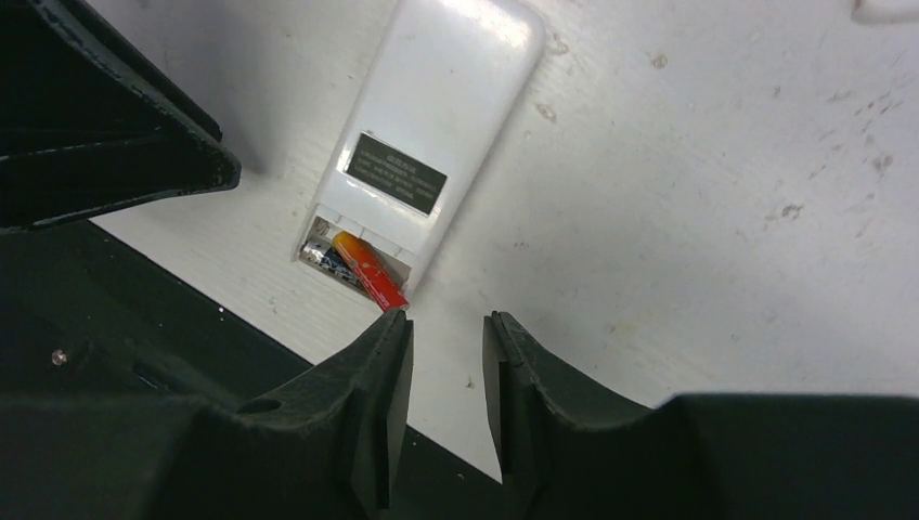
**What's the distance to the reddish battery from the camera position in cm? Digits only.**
19.3

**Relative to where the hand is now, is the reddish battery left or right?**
left

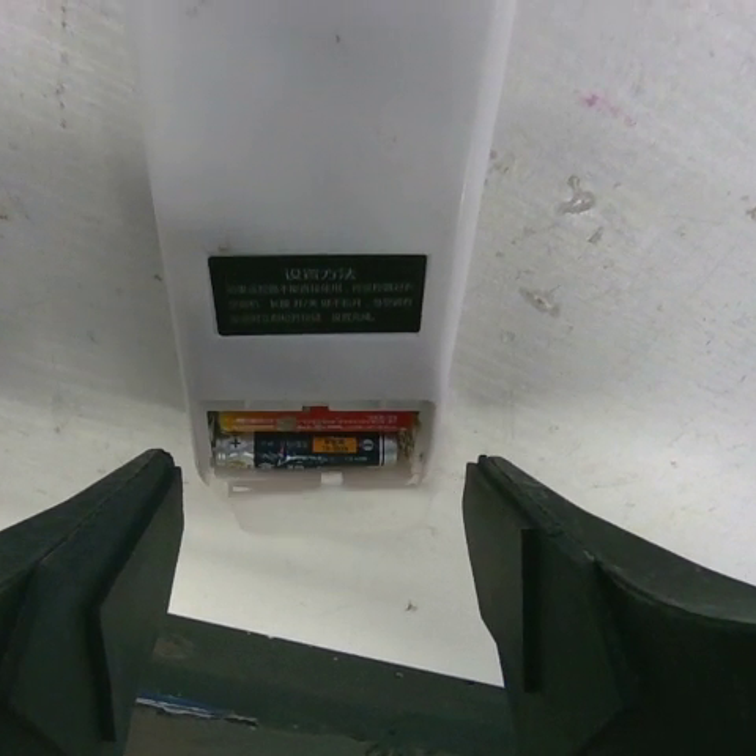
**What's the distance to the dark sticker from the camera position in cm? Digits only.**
12.1

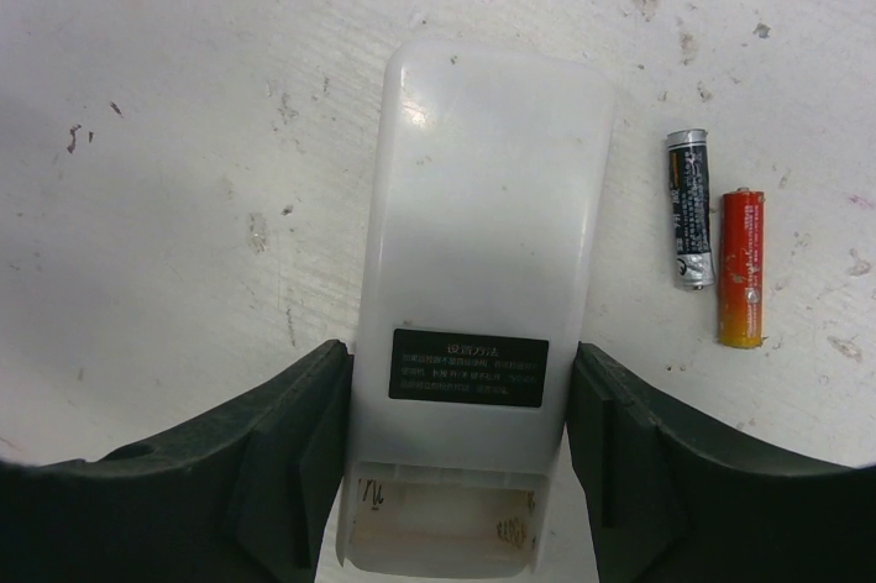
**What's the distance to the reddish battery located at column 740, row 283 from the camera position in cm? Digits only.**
14.3

